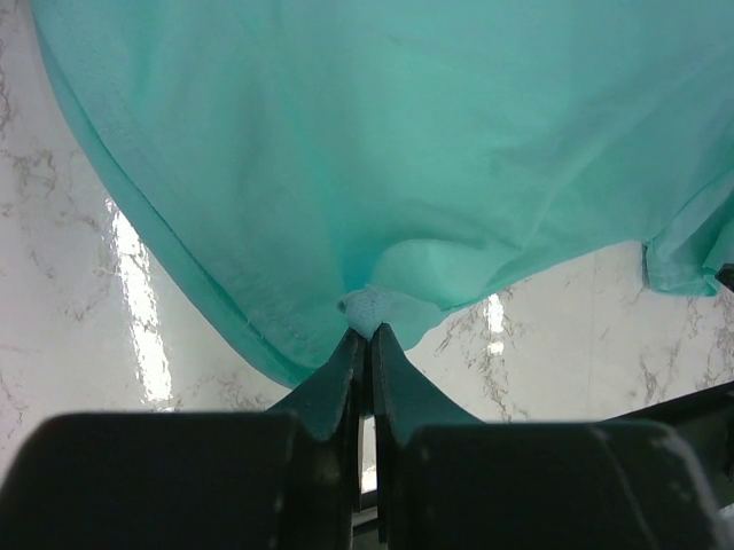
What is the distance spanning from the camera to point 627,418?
388 mm

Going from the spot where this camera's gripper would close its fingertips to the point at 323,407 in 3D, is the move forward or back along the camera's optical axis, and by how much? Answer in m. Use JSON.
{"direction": "back", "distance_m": 0.069}

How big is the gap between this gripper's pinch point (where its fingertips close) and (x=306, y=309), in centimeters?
12.4

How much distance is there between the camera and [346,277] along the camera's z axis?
0.28 metres

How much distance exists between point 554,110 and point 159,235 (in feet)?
0.86

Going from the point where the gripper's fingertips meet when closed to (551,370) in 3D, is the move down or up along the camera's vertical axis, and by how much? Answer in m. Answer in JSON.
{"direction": "down", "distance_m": 0.054}

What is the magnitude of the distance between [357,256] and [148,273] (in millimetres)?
116

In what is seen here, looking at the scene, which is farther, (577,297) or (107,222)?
(577,297)

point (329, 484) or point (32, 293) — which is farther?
point (32, 293)

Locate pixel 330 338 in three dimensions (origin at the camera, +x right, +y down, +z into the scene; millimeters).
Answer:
(-26, 37, 271)

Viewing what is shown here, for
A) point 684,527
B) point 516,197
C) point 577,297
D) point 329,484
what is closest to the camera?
point 684,527

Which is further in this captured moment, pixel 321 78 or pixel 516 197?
pixel 516 197

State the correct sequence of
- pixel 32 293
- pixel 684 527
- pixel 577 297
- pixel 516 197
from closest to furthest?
pixel 684 527 < pixel 32 293 < pixel 516 197 < pixel 577 297

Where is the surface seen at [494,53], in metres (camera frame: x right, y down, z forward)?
(0.076, -0.141, 0.280)

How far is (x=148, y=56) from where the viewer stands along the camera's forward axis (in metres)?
0.21

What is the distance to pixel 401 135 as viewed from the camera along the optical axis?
27.0cm

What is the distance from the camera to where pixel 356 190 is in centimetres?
26.8

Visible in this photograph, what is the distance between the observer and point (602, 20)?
0.997 ft

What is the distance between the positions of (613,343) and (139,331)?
0.35 m

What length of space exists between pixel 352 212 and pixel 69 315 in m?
0.16

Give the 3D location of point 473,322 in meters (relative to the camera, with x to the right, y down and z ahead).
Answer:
(0.069, 0.032, 0.313)

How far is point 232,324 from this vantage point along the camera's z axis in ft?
0.83

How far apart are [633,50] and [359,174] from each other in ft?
0.73

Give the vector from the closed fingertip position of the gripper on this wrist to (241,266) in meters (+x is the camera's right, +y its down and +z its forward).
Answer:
(-0.072, -0.024, 0.102)

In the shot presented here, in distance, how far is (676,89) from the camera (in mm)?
330

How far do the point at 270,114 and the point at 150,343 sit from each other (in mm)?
140

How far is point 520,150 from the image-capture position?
29.8 centimetres
